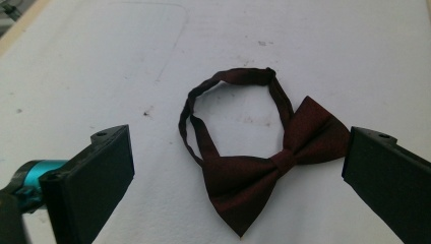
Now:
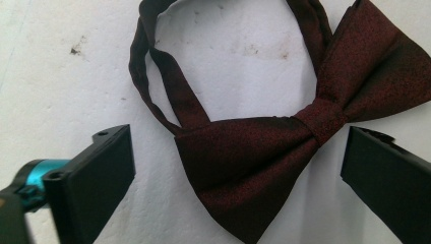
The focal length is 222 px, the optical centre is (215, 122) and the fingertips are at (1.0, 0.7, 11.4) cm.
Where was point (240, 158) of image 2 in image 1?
[236, 177]
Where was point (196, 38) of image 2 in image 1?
[217, 111]
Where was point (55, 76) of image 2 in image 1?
[132, 127]
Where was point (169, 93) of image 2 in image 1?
[198, 141]
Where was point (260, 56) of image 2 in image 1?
[253, 124]
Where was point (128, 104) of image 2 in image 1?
[173, 146]
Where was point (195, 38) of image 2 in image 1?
[216, 111]
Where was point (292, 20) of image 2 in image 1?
[273, 105]
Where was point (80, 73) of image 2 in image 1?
[147, 126]
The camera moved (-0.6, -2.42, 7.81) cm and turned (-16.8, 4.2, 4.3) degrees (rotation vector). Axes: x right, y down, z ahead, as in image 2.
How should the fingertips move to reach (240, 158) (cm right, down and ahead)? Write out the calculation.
Match in image 1: (236, 177)
Lens distortion: small
With the camera's turn undone = (236, 177) rotated by (16.8, -4.2, -4.3) degrees = (221, 110)
Shift in y = 110 - 158 = -48 px
Pixels from centre = 110 - 122 = -12 px
Depth = (focal length · move down - pixels from centre · move ahead) / shift = (222 · (-2.42) - (-12) · 7.81) / (-48) = (-537.24 - (-93.72)) / (-48) = -443.52 / (-48) = 9.2 cm
Right of the camera = (x - centre x) · depth / focal length = (240 - 215) · 9.2 / 222 = 1.0 cm
Down from the camera = (y - centre y) · depth / focal length = (158 - 122) · 9.2 / 222 = 1.5 cm
From the fingertips = (right, down, depth) - fingertips = (1.0, 1.5, 9.2) - (1.0, 0.7, 11.4) = (0.0, 0.8, -2.2) cm
Between the fingers? yes
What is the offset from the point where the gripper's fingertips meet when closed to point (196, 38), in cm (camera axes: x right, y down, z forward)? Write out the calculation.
Match in image 1: (217, 111)
Lens distortion: small
With the camera's turn undone = (217, 111) rotated by (16.8, -4.2, -4.3) degrees = (197, 43)
Shift in y = 43 - 38 = 5 px, too small to triangulate
Estimated depth ≈ 12.4 cm
Right of the camera = (x - centre x) · depth / focal length = (196 - 215) · 12.4 / 222 = -1.1 cm
Down from the camera = (y - centre y) · depth / focal length = (38 - 122) · 12.4 / 222 = -4.7 cm
From the fingertips = (right, down, depth) - fingertips = (-1.1, -4.7, 12.4) - (1.0, 0.7, 11.4) = (-2.1, -5.4, 1.0) cm
Between the fingers? no
